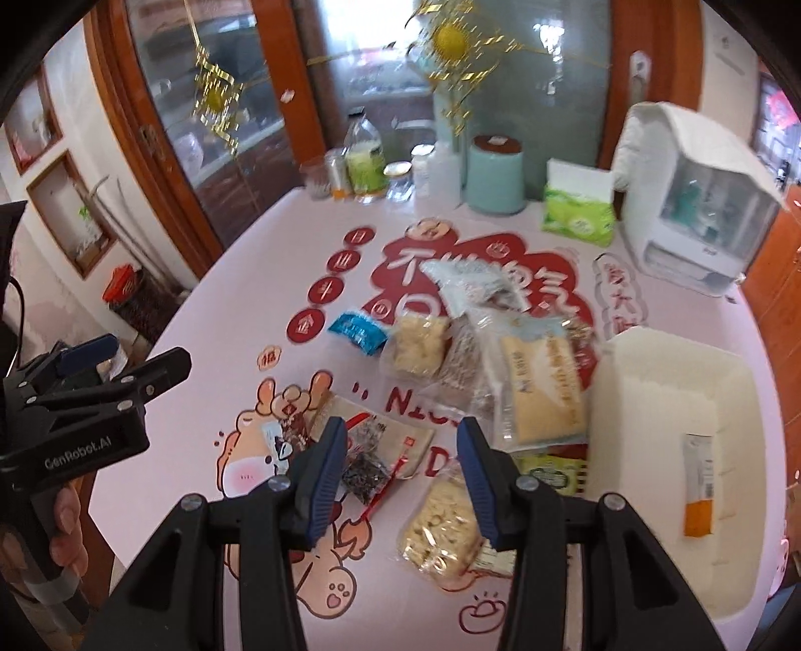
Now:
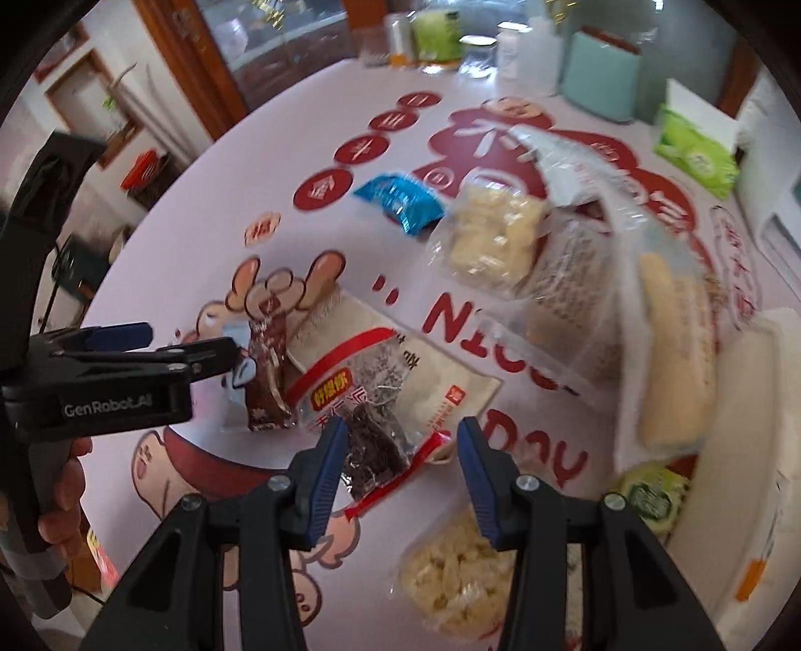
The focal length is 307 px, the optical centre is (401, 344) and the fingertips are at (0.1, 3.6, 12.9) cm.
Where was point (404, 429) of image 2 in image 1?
[384, 463]
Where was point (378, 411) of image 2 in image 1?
[368, 455]
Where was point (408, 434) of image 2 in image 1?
[387, 466]
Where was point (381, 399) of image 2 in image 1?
[369, 449]
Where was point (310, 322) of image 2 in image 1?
[320, 416]
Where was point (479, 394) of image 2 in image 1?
[423, 439]
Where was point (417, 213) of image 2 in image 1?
[371, 340]
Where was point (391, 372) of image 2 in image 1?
[372, 435]
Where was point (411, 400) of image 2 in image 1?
[385, 448]
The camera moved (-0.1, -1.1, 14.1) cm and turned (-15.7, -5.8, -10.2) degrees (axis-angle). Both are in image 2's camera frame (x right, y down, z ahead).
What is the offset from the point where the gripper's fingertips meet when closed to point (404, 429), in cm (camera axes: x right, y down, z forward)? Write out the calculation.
Same point in image 1: (384, 463)
Lens distortion: too large to triangulate
Estimated depth ~ 14.7 cm
Right of the camera = (x - centre x) * depth / focal length = (404 - 401) * 14.7 / 307 = 0.1 cm
Down from the camera = (y - centre y) * depth / focal length = (429 - 344) * 14.7 / 307 = 4.1 cm
From the fingertips = (right, down, depth) - fingertips = (0.1, 4.1, 14.7) - (0.1, 3.6, 12.9) = (0.0, 0.5, 1.8) cm
Between the fingers? no
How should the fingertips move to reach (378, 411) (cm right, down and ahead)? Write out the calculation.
Same point in image 1: (368, 455)
Lens distortion: too large to triangulate
Estimated depth ~ 14.3 cm
Right of the camera = (x - centre x) * depth / focal length = (378 - 401) * 14.3 / 307 = -1.1 cm
Down from the camera = (y - centre y) * depth / focal length = (411 - 344) * 14.3 / 307 = 3.1 cm
From the fingertips = (right, down, depth) - fingertips = (-1.1, 3.1, 14.3) - (0.1, 3.6, 12.9) = (-1.2, -0.5, 1.4) cm
Between the fingers? maybe
